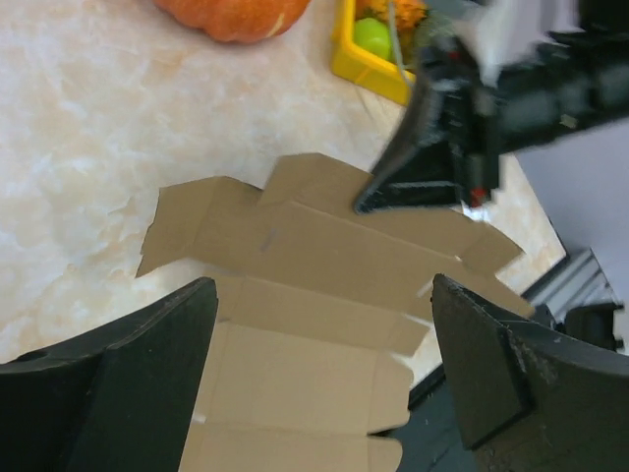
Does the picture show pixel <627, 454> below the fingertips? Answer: Yes
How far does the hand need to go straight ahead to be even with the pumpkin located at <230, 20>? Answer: 0.345 meters
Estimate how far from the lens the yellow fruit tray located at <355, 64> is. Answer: 0.509 meters
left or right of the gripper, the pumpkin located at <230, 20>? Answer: Left
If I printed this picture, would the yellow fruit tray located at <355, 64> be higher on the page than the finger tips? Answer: Yes
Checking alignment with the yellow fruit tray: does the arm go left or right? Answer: Right
